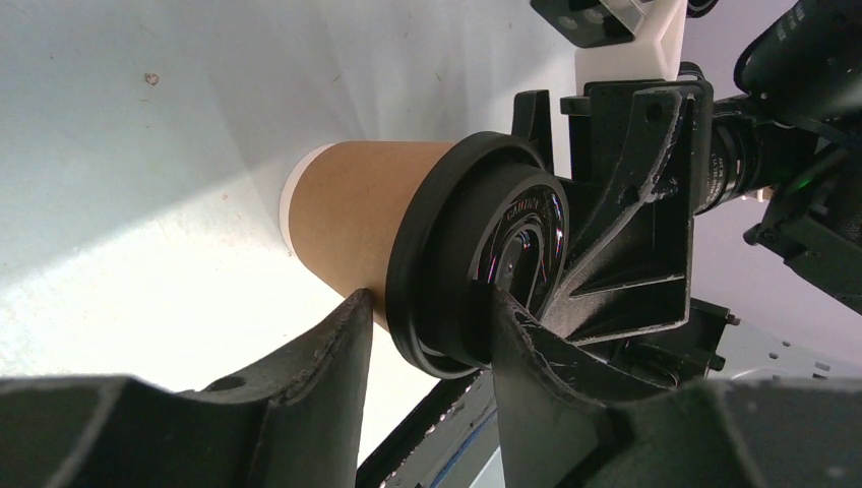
Input: Is the gripper going to be short of the tan paper cup near 356,219 even after moving 3 cm in the direction it points?
Output: nope
Input: From the tips of the fingers, how far is it to the black lid near 457,275?
Output: 3.0 cm
Input: Find the left/right offset of the tan paper cup near 356,219 relative to the tips of the gripper.
Output: 2.3 cm to the left
